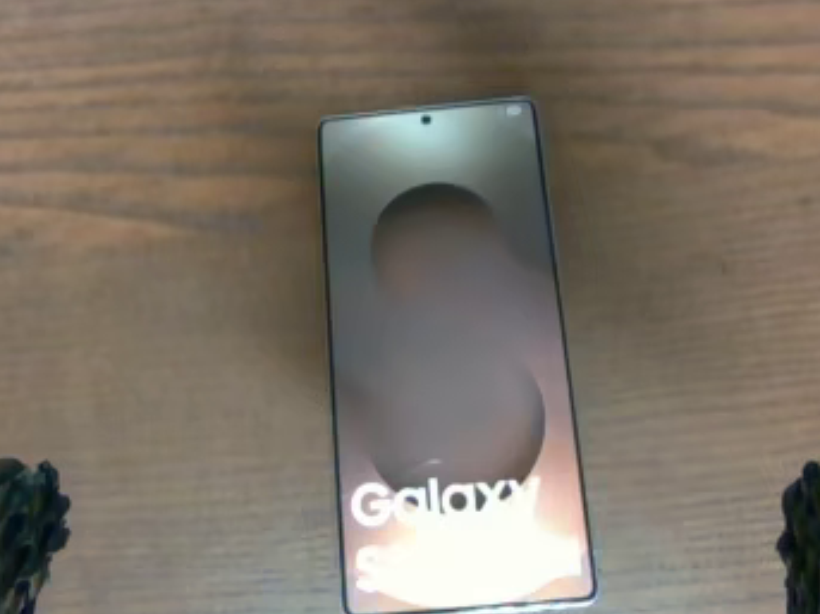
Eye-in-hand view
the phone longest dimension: 16.0 centimetres
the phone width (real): 7.5 centimetres
